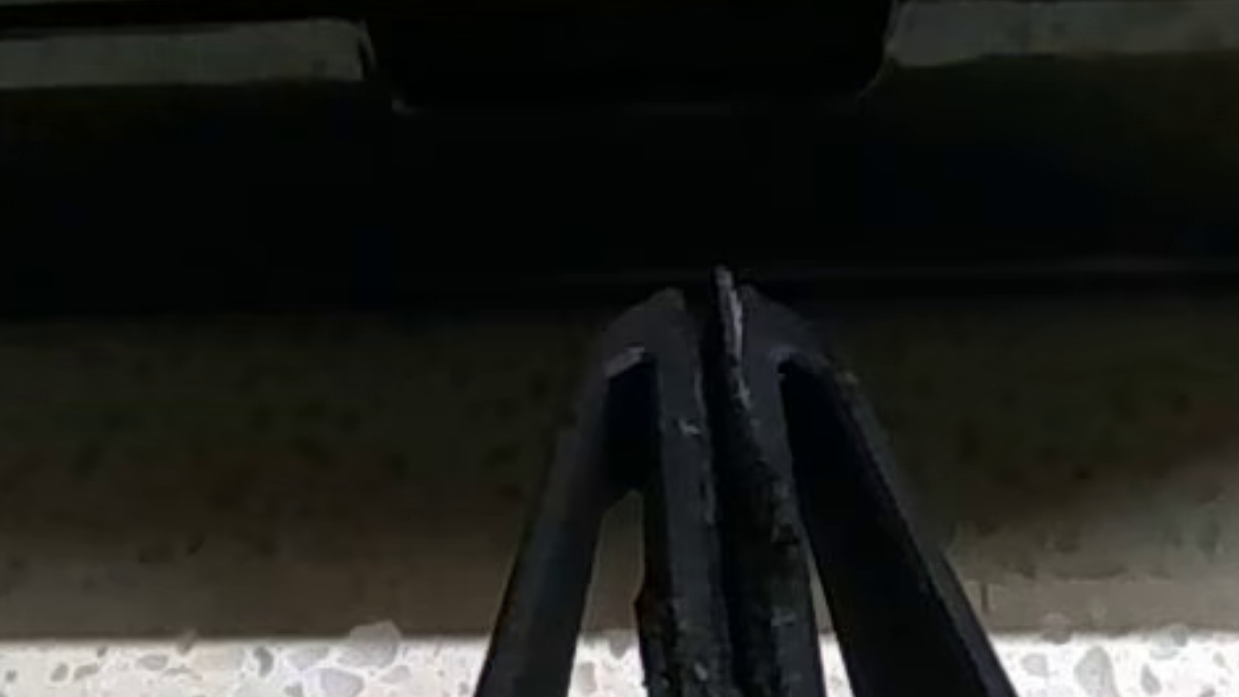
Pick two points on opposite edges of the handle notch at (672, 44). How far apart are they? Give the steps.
True span ≈ 4.5 cm
Opposite edges: (373, 54), (886, 38)
Apparent span = sqrt((886 - 373)^2 + (54 - 38)^2) = 513 px
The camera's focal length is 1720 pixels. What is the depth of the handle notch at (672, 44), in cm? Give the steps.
Distance from the camera = focal length * true span / apparent span = 1720 * 4.5 / 513 = 15.1 cm
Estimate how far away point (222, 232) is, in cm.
17.6
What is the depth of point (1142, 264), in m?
0.178
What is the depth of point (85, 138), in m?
0.161
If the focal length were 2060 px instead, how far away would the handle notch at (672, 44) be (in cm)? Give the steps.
Distance from the camera = focal length * true span / apparent span = 2060 * 4.5 / 513 = 18.1 cm
